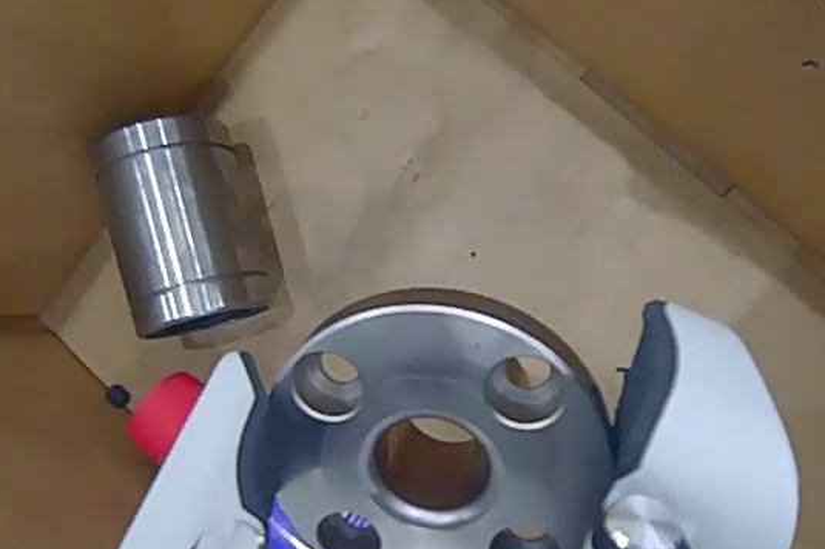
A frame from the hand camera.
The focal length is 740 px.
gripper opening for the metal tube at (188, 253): 0.047 m
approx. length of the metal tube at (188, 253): 0.074 m
